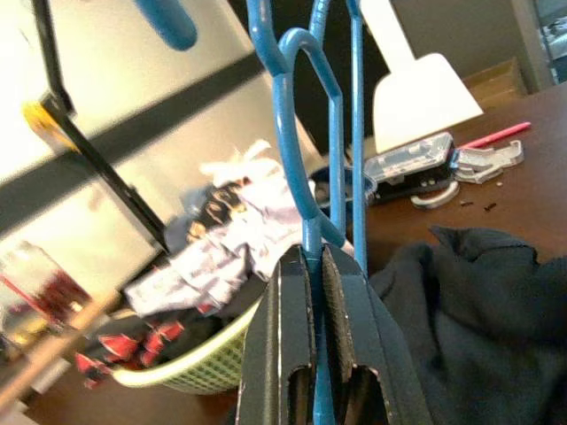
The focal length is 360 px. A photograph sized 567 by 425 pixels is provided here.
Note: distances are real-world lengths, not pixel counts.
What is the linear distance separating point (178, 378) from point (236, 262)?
12.5cm

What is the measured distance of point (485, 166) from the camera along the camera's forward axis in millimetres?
469

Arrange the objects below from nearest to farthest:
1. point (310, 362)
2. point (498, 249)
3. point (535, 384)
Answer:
point (310, 362) → point (535, 384) → point (498, 249)

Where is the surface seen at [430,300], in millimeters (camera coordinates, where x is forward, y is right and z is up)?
(264, 108, -67)

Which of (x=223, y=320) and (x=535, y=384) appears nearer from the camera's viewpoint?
(x=535, y=384)

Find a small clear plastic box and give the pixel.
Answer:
[416,158]

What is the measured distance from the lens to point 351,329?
0.234 ft

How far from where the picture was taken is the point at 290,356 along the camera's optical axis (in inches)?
2.63

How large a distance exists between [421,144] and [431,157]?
5.6cm

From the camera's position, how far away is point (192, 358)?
327mm

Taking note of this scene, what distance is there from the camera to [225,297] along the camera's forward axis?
0.38 meters

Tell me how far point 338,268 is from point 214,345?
0.886 ft

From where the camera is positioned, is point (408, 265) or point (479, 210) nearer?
point (408, 265)

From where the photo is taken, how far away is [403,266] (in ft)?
0.95

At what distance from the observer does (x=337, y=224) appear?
0.13 m

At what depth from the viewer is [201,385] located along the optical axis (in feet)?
1.18

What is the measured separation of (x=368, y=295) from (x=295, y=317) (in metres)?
0.02

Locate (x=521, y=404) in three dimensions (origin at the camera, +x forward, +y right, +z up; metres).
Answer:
(0.195, 0.129, -0.105)
